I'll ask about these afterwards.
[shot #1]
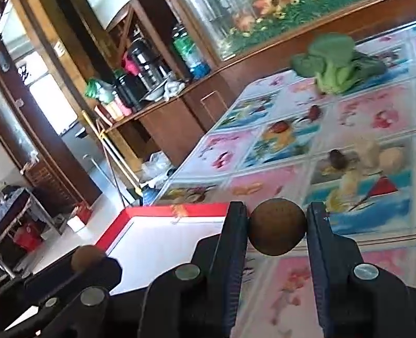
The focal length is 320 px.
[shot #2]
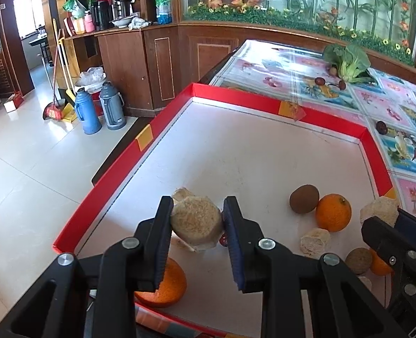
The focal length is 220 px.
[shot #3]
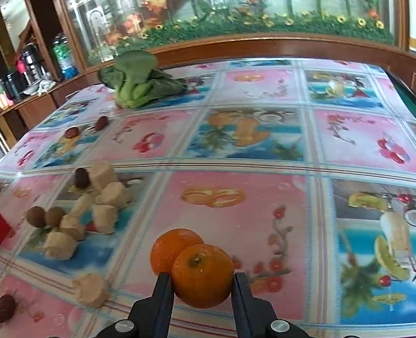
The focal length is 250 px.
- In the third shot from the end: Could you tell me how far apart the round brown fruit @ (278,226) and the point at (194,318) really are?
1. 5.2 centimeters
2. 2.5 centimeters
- 1. 5.2 centimeters
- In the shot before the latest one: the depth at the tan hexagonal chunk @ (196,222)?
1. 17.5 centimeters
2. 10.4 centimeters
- 2. 10.4 centimeters
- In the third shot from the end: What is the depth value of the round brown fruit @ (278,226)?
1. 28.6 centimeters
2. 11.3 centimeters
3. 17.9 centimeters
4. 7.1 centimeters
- 2. 11.3 centimeters
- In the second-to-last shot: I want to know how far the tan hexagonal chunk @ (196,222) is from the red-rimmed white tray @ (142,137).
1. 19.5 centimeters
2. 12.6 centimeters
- 2. 12.6 centimeters
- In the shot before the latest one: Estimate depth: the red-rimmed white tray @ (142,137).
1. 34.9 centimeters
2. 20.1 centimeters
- 2. 20.1 centimeters
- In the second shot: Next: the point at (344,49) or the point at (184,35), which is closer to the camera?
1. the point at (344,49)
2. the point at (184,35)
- 1. the point at (344,49)
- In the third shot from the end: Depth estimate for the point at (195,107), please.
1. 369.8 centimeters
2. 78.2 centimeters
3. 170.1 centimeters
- 3. 170.1 centimeters
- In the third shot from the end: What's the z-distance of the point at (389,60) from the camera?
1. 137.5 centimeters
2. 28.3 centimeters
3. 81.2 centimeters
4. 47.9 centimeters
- 4. 47.9 centimeters
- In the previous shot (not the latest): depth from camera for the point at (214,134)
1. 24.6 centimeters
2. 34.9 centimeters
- 1. 24.6 centimeters
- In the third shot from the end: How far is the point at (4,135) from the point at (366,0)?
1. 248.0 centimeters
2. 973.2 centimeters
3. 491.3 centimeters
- 3. 491.3 centimeters
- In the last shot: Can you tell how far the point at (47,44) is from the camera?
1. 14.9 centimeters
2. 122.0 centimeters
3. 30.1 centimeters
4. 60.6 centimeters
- 2. 122.0 centimeters
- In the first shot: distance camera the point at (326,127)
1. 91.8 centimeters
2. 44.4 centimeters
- 2. 44.4 centimeters
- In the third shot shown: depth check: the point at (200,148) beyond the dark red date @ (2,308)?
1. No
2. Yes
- 2. Yes
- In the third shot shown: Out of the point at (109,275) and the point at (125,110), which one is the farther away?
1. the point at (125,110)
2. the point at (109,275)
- 1. the point at (125,110)
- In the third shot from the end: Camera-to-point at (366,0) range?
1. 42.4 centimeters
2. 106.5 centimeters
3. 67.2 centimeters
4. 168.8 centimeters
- 2. 106.5 centimeters
